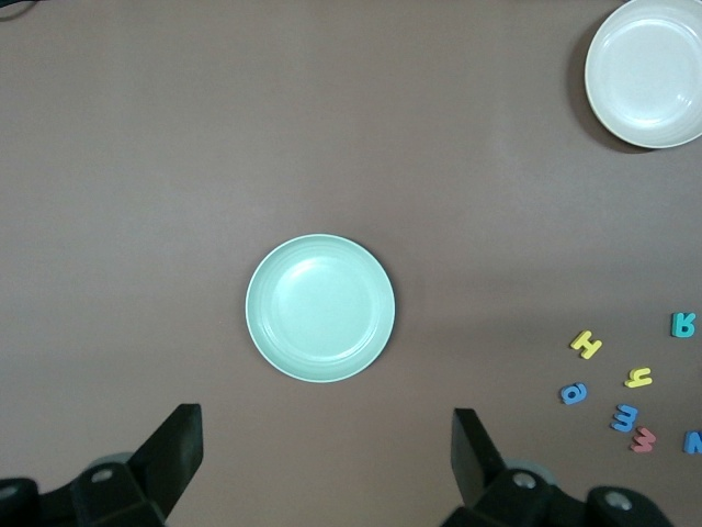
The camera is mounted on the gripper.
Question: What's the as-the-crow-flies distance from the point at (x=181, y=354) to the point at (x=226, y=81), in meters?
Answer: Approximately 0.383 meters

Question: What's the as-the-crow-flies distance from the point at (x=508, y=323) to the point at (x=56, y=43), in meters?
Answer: Approximately 0.732 meters

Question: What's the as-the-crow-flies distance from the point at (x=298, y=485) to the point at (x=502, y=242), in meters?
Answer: Approximately 0.452 meters

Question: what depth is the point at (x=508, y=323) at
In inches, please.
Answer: Approximately 23.5 inches

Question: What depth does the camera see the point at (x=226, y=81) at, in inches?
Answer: Approximately 22.8 inches

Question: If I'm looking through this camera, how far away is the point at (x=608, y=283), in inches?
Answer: Approximately 23.4 inches

